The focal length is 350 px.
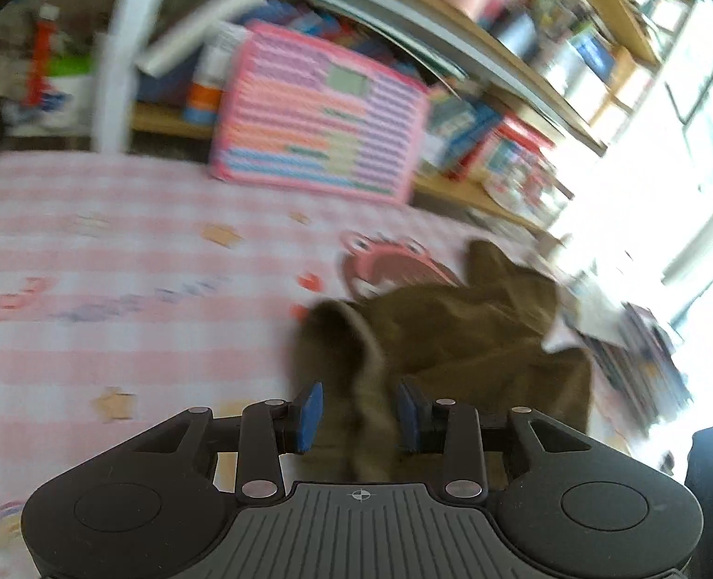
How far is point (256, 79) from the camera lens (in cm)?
36.5

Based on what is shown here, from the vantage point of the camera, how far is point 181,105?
0.409 metres

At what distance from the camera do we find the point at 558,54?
1.359 feet

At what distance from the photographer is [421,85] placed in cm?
49.5

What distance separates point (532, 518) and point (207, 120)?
0.496 m

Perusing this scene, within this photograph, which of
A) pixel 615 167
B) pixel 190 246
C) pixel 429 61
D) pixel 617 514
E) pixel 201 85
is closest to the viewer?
pixel 617 514

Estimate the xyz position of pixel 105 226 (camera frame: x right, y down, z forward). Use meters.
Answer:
(-0.237, -0.062, 0.264)

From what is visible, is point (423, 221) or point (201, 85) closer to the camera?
point (201, 85)

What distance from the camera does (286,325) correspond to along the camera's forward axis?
28.3 cm

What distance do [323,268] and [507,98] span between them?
1.945 feet

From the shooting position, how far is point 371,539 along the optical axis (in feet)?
0.151

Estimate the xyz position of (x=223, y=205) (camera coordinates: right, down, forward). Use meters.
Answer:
(-0.149, -0.096, 0.365)

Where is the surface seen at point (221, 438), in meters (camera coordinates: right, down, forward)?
(-0.037, 0.041, 0.085)

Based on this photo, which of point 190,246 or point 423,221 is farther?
point 423,221

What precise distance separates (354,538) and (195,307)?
0.801 ft

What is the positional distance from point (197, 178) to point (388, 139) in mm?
287

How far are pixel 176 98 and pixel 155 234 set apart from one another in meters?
0.259

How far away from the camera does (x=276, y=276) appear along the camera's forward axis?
1.052 ft

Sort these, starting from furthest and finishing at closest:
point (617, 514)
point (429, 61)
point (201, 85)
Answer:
point (429, 61) > point (201, 85) > point (617, 514)

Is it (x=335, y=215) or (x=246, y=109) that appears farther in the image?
(x=335, y=215)

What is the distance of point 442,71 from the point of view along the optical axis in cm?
45.8

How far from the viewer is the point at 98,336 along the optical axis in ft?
0.639

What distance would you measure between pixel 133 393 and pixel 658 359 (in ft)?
2.348
